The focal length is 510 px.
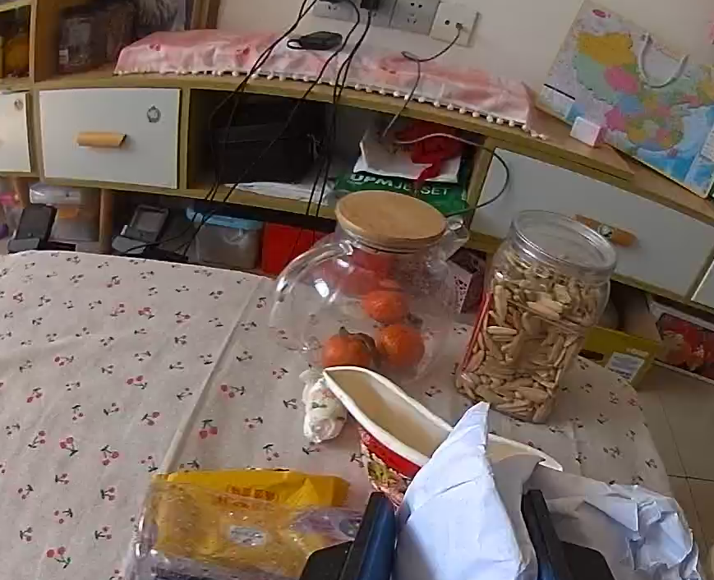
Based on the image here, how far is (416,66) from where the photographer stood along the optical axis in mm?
855

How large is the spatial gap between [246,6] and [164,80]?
12.65 inches

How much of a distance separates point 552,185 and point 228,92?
624 millimetres

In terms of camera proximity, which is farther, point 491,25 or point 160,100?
point 491,25

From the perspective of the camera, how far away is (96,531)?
265 millimetres

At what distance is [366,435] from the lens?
28.3cm

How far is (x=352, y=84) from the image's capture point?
32.50 inches

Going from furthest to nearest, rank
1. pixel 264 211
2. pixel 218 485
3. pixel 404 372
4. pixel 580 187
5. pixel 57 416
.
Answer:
pixel 264 211, pixel 580 187, pixel 404 372, pixel 57 416, pixel 218 485

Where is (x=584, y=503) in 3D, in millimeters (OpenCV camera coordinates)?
(55, 52, 107)

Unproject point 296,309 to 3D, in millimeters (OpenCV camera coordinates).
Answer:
(-48, 14, 399)

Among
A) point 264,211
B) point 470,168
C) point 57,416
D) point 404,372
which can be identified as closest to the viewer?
point 57,416

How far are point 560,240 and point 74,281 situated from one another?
0.455 meters

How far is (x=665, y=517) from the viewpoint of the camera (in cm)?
10.2

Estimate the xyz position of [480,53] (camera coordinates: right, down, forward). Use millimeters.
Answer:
(237, -520, 990)

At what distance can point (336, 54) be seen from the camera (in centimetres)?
84.6

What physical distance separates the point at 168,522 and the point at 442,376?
10.11 inches

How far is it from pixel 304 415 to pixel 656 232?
30.37 inches

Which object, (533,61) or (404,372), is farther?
(533,61)

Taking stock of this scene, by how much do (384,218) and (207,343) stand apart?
7.06 inches

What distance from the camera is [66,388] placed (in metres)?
0.357

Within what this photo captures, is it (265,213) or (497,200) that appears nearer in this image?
(497,200)

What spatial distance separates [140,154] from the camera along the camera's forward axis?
917mm

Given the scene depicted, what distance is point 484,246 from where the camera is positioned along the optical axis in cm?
91.7
